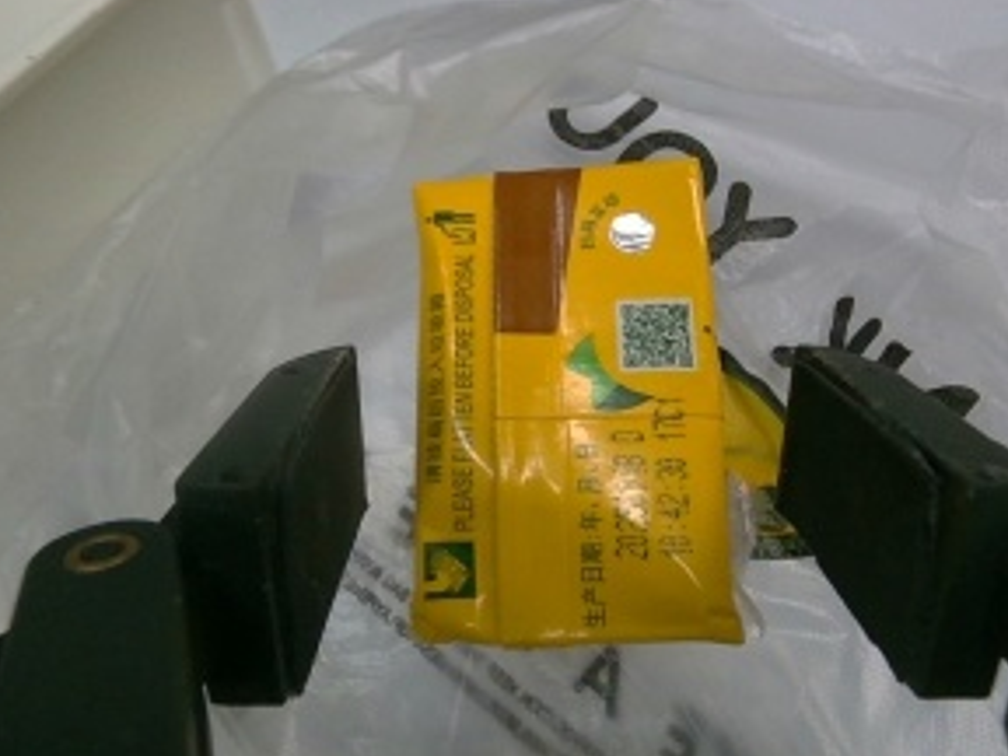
gripper aperture needed for the yellow carton at (572, 540)?
Just about 38 mm.
Of the two, the bag at (936, 239) and the yellow carton at (572, 540), which one is farther back?
The bag is deeper.
Could you tell me how long the yellow carton at (572, 540) is in the real world?
62 mm or so.
How far is the yellow carton at (572, 540) located from the bag at (936, 239)?
Roughly 119 mm in a straight line.
